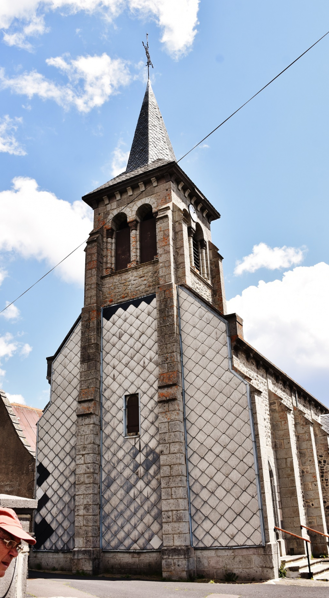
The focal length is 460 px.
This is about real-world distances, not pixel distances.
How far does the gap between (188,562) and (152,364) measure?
5.31 meters

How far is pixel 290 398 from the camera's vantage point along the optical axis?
59.1 feet

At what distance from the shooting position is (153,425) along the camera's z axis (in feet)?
44.0

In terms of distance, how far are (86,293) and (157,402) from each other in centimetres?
491

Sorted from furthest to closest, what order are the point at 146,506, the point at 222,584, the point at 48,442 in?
the point at 48,442 → the point at 146,506 → the point at 222,584

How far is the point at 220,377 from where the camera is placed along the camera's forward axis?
42.9 feet

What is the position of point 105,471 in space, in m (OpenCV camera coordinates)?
(-1.77, 5.14, 13.83)

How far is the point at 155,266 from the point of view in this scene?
1553cm

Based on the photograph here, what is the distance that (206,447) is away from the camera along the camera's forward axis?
12.5 metres

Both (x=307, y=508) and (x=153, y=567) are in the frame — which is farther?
(x=307, y=508)

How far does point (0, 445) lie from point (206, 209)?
11.8 meters

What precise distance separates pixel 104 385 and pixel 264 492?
19.6 feet

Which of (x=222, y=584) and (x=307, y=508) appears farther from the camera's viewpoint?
(x=307, y=508)

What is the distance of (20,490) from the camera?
604 inches

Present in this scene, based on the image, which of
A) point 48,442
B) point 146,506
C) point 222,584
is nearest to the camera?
point 222,584

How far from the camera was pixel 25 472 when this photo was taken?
15532mm

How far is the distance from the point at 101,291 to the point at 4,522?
13595mm

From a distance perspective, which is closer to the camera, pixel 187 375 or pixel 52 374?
pixel 187 375

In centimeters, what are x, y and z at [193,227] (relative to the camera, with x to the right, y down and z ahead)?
(110, -269, 1734)

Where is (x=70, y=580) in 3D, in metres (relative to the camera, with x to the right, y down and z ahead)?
(-2.21, 6.62, 10.96)

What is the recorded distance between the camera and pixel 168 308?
46.7 ft

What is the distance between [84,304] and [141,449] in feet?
18.0

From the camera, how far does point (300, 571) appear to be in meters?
11.4
